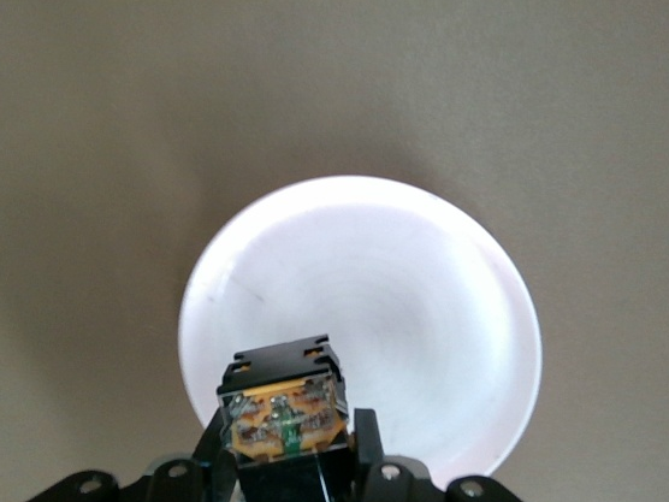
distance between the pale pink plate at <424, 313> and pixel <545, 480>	0.12 m
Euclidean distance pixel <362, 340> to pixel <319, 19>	0.16 m
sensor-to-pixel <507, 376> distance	0.23 m
